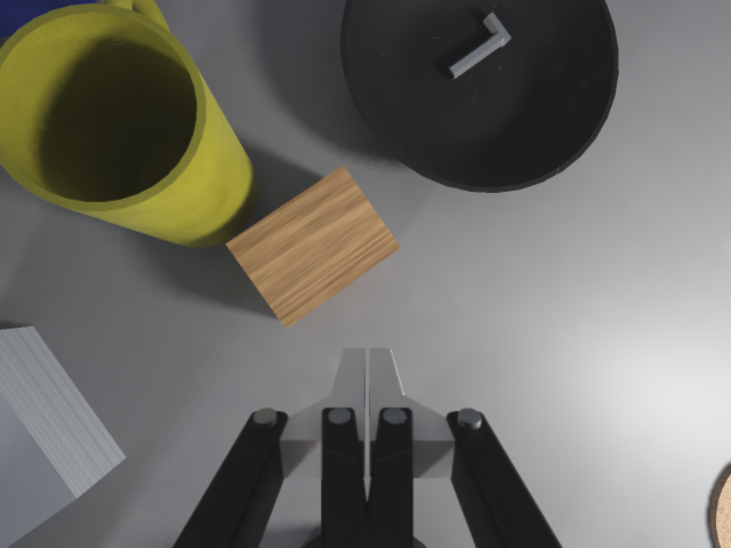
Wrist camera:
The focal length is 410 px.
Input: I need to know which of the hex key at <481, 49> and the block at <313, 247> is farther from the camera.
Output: The hex key.
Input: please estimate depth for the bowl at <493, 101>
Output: I'd estimate 25.1 cm.
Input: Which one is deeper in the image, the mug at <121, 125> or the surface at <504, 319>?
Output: The surface at <504, 319>, by depth.
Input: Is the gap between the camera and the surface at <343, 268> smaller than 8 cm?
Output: no
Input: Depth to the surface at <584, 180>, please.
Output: It's about 25.9 cm away.
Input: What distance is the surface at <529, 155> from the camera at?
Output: I'd estimate 24.0 cm.
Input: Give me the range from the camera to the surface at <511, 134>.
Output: 25.1 cm, roughly.
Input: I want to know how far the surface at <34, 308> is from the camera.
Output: 22.4 cm, roughly.
